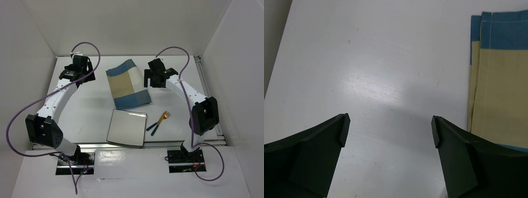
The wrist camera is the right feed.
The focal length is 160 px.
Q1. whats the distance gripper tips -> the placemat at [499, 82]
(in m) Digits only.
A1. 0.293

